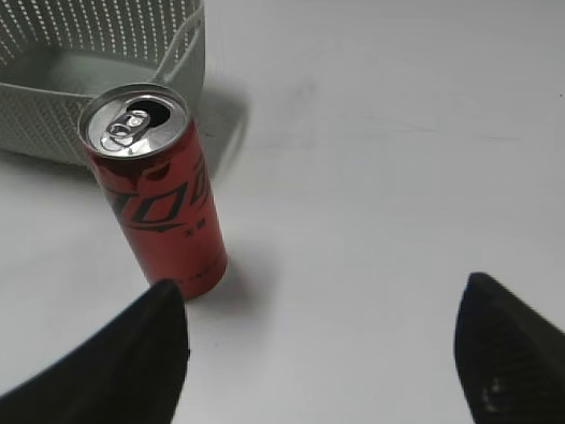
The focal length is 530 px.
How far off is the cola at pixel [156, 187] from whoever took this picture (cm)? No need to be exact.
It's about 26 centimeters away.

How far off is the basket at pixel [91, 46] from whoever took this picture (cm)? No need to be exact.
It's about 49 centimeters away.

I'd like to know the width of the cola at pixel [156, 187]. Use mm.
Close to 53 millimeters.

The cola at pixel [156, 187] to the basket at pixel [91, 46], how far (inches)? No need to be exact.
The distance is about 12 inches.

